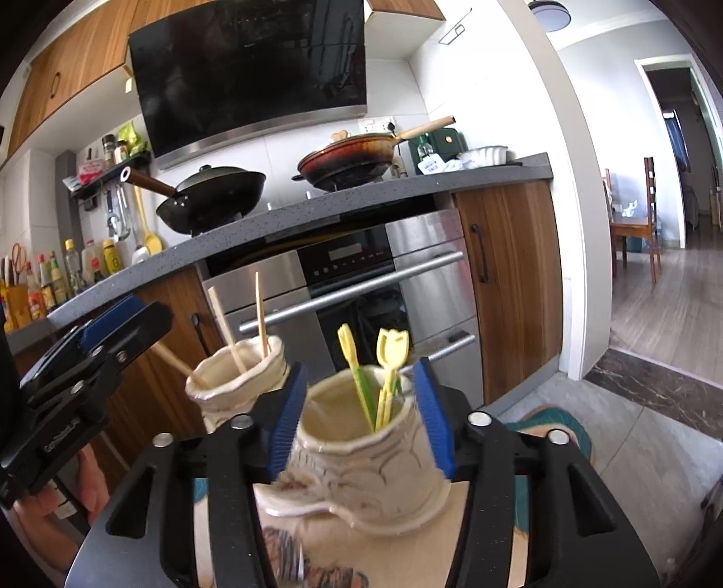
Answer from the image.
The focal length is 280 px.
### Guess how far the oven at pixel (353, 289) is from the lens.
533 mm

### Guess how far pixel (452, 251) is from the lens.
637 mm

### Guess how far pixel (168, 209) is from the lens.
589 mm

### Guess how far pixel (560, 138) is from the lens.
593 mm

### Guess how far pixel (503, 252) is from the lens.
696 mm

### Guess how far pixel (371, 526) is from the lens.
155 mm

